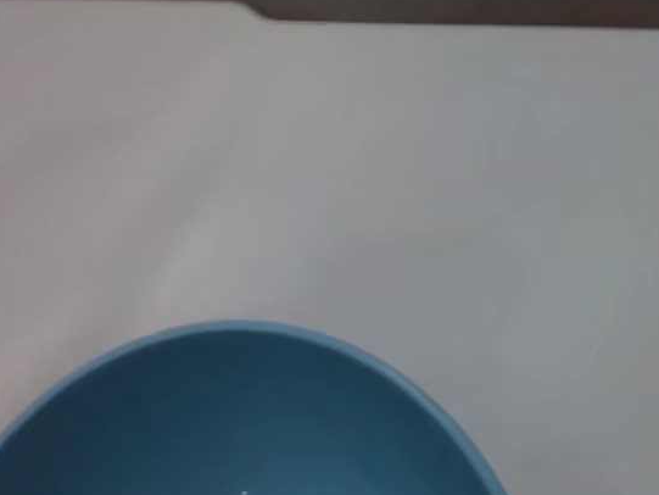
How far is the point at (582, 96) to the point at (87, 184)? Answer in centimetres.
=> approx. 30.3 centimetres
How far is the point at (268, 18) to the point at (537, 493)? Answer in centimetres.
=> approx. 43.5 centimetres
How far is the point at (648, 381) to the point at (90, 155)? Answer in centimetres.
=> approx. 36.5 centimetres
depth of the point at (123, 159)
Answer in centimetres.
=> approx. 48.0 centimetres
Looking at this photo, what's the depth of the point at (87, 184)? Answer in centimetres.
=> approx. 47.0 centimetres
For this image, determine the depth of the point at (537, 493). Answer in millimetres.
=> approx. 268 millimetres
